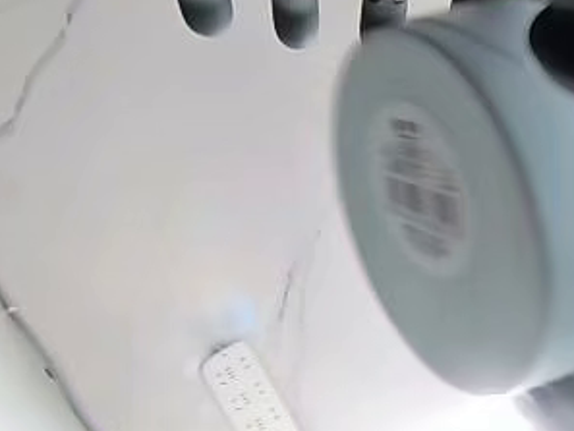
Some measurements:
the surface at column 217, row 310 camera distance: 810 mm
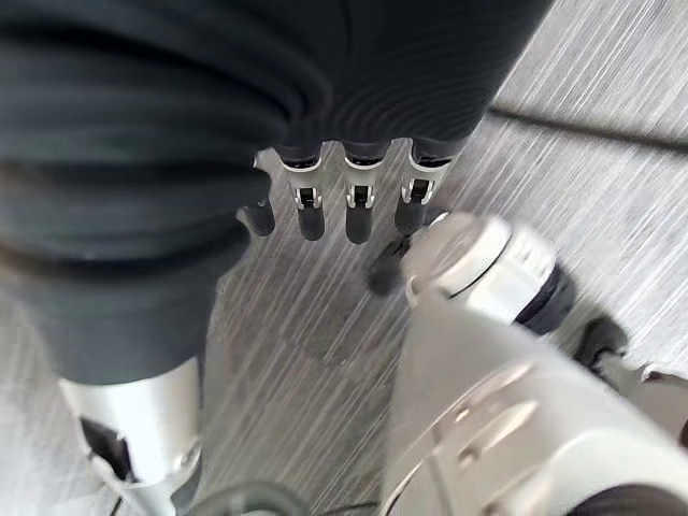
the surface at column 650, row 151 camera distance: 484 mm
